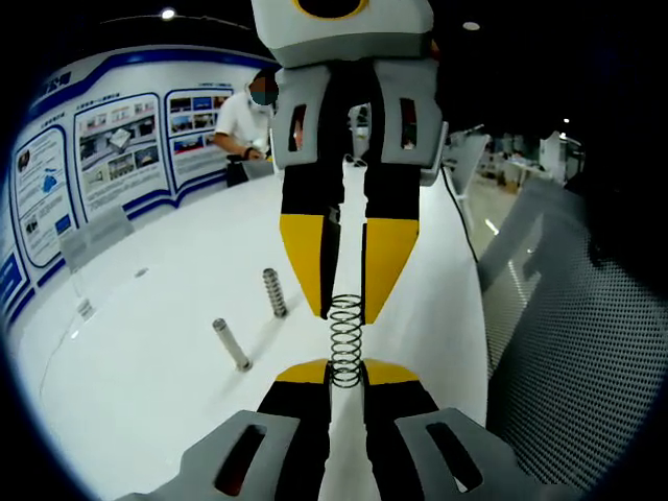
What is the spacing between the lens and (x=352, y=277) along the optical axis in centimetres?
29.5

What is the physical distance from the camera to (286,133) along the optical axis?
0.09 meters

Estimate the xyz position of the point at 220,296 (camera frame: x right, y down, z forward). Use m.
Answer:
(-0.164, 0.056, 0.269)

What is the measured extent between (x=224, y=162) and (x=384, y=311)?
2.62 m

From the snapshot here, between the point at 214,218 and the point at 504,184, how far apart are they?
5044 mm

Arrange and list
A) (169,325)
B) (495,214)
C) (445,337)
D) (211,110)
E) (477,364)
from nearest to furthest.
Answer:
(477,364) < (445,337) < (169,325) < (211,110) < (495,214)

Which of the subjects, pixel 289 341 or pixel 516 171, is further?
pixel 516 171

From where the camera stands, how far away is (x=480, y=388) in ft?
0.44

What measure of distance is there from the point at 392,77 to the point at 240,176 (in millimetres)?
1563

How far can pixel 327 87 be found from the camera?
3.24 inches

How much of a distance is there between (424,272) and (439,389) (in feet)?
0.57

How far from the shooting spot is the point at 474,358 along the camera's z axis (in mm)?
164

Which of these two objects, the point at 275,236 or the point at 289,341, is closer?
the point at 289,341

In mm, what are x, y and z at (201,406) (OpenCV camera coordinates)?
(-120, 131, 131)

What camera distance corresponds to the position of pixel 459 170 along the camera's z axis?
1060 mm

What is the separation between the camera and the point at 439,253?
336 millimetres

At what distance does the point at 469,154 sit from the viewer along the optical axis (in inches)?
36.17

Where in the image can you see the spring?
(347, 338)
